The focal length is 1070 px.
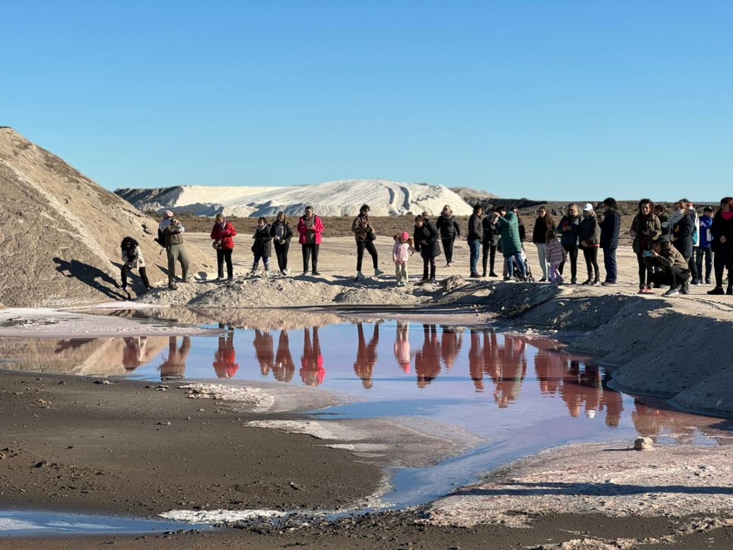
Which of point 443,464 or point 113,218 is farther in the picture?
point 113,218

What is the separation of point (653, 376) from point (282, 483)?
5613 millimetres

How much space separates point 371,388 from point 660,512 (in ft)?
18.2

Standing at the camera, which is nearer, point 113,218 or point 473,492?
point 473,492

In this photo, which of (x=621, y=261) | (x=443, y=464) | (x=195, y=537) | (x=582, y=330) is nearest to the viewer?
(x=195, y=537)

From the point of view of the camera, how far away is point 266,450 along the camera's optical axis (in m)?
7.99

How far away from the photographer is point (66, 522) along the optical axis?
20.0ft

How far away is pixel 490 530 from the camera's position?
19.1ft

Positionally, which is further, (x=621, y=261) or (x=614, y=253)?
(x=621, y=261)

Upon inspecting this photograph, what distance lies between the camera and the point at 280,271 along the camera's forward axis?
25.6 metres

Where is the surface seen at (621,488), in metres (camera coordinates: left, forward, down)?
(-1.59, 6.65, 1.33)

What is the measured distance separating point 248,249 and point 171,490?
101ft

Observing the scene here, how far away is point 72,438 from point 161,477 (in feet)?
5.11

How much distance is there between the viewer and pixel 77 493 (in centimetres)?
666

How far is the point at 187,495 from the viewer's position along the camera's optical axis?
669 centimetres

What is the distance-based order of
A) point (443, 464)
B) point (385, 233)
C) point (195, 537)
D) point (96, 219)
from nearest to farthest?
1. point (195, 537)
2. point (443, 464)
3. point (96, 219)
4. point (385, 233)

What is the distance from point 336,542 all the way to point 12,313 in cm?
1661

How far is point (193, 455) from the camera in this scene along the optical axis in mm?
7801

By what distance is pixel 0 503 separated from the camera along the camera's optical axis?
641 centimetres

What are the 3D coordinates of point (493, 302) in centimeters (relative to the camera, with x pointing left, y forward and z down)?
(-257, 2152, 56)

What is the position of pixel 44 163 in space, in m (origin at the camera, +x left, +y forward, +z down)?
(8.60, 28.48, -2.97)

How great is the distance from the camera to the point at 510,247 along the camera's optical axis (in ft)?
73.0

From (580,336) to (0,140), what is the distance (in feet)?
58.9
